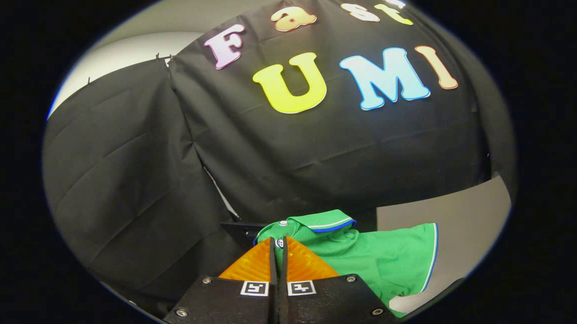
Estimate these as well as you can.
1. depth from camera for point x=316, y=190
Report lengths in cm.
83.7 centimeters.
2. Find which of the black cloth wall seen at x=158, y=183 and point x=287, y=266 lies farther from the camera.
The black cloth wall seen at x=158, y=183.
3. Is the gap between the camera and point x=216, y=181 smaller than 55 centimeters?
No.
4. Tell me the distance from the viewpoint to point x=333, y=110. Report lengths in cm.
69.3 centimeters.
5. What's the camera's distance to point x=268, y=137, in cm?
78.7 centimeters.
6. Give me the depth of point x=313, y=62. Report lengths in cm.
61.8 centimeters.
